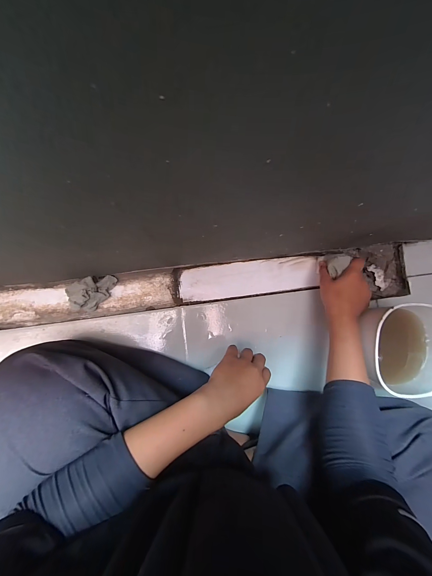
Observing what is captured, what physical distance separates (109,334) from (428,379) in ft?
1.762

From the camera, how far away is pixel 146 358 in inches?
16.39

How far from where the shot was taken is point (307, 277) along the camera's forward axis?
1.622 ft

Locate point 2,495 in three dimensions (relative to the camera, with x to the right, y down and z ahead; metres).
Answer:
(-0.234, 0.228, 0.265)

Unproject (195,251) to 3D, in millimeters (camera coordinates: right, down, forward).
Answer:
(-39, -70, 467)

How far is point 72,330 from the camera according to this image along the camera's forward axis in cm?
41.9

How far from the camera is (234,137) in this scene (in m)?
0.432

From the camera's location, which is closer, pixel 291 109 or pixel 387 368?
pixel 291 109

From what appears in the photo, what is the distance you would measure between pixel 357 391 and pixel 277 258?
0.267m

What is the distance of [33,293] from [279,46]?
57.1 centimetres

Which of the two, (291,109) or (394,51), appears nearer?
(394,51)

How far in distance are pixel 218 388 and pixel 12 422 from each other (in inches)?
9.10

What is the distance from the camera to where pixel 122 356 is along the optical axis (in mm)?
397

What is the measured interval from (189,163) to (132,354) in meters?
0.349

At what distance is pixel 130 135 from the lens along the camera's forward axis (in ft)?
1.208

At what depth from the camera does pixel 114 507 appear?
0.243m

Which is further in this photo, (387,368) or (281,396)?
(387,368)

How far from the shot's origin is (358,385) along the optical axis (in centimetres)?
34.2

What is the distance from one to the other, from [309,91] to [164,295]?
41.9cm

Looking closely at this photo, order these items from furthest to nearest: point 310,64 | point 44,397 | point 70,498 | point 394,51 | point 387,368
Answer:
1. point 387,368
2. point 310,64
3. point 394,51
4. point 44,397
5. point 70,498

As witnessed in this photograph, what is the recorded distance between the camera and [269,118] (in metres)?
0.417

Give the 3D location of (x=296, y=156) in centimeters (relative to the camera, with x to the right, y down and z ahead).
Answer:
(14.2, -23.1, 42.5)

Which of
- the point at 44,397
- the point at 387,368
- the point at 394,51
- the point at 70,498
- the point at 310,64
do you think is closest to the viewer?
the point at 70,498
